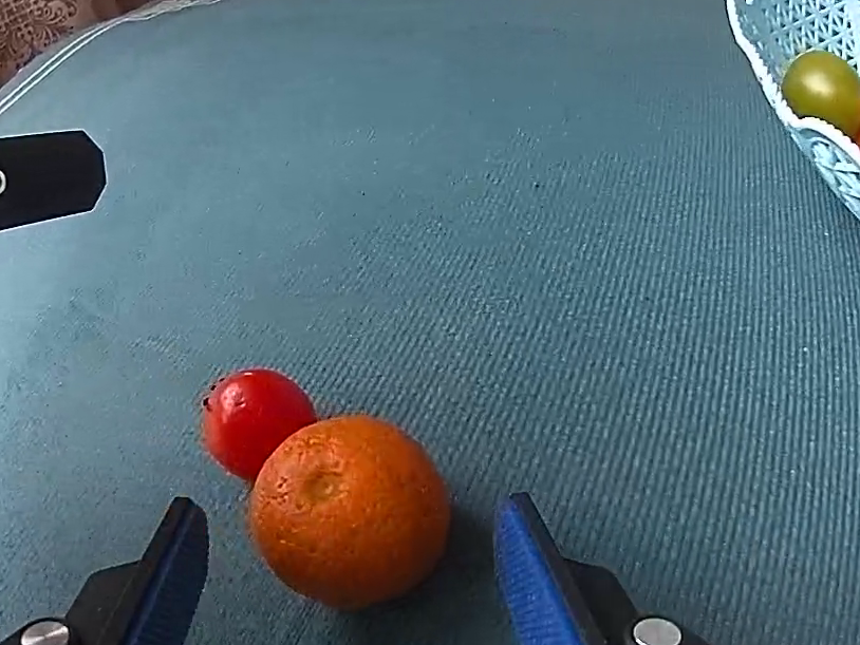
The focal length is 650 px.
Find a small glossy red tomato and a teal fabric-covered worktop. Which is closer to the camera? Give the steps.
Small glossy red tomato: at (254, 419), depth ≈ 14.5 cm
Teal fabric-covered worktop: at (567, 300), depth ≈ 17.5 cm
Comparison: 14.5 < 17.5
Closer: small glossy red tomato
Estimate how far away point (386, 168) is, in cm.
23.9
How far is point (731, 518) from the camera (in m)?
0.121
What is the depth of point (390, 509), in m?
0.114
